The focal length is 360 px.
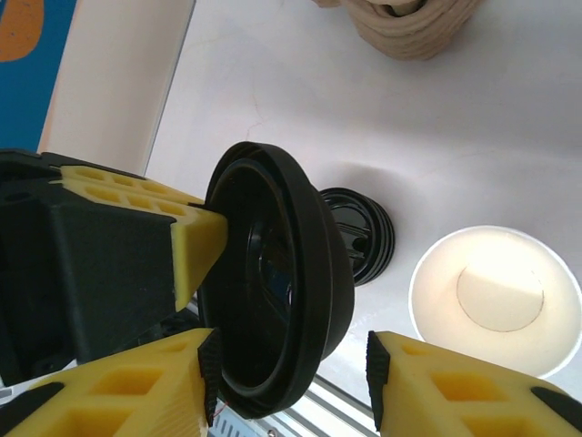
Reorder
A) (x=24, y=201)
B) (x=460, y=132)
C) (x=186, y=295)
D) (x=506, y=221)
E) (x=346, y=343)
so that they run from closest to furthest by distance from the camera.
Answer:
(x=24, y=201) → (x=186, y=295) → (x=506, y=221) → (x=460, y=132) → (x=346, y=343)

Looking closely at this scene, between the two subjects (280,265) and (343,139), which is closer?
(280,265)

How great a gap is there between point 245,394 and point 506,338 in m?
0.25

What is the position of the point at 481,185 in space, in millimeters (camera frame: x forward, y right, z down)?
(308, 167, -29)

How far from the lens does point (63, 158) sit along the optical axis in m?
0.14

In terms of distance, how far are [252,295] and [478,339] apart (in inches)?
8.52

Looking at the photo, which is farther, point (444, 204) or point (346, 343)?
point (346, 343)

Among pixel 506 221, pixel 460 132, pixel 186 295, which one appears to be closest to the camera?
pixel 186 295

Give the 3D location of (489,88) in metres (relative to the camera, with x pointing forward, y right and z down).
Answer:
(0.314, 0.178, -0.115)

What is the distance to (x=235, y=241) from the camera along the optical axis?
15.8 centimetres

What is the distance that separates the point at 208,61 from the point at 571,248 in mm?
494

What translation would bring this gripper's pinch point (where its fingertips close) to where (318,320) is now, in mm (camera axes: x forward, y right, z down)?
(-1, 6, -7)

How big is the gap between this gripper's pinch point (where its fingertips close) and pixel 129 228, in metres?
0.06

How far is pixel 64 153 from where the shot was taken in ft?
1.79

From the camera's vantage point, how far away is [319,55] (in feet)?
1.38

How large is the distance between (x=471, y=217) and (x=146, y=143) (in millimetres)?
554

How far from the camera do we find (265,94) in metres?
0.46

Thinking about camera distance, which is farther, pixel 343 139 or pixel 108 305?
pixel 343 139

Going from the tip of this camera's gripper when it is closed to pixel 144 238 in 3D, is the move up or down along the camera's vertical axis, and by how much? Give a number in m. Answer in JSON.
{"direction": "up", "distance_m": 0.027}

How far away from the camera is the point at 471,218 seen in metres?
0.31

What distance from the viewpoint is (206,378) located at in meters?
0.08

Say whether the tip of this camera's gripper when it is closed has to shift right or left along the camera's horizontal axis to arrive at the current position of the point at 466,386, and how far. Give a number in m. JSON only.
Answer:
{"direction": "right", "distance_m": 0.034}

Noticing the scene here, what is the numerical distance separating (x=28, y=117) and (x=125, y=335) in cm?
52.3

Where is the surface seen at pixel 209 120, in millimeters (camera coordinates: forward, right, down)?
(511, -114, -140)

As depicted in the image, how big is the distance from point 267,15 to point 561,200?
0.40 m

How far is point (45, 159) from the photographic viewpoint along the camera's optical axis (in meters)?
0.13

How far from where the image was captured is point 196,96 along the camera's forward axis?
0.53m
